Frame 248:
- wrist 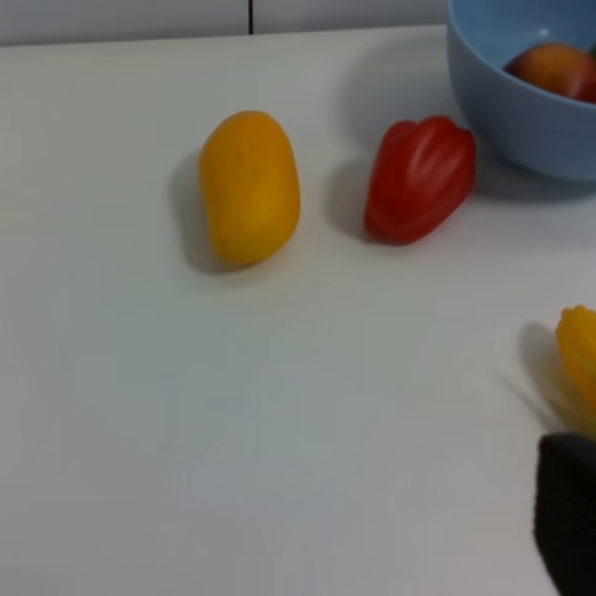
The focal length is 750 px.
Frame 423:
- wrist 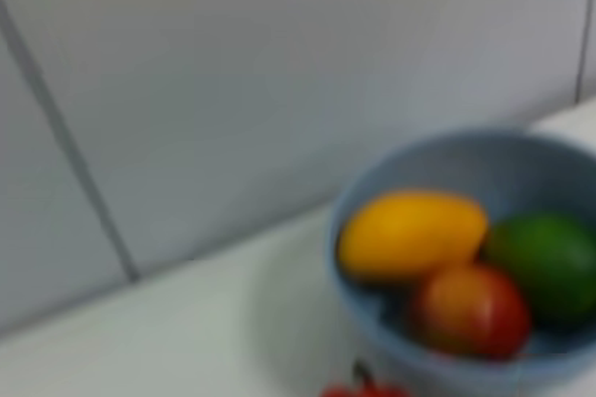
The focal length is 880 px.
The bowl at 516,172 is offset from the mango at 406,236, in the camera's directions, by 7.2 centimetres right, 3.9 centimetres up and 2.2 centimetres forward.
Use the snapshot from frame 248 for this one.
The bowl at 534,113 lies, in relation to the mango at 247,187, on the right side of it in the image.
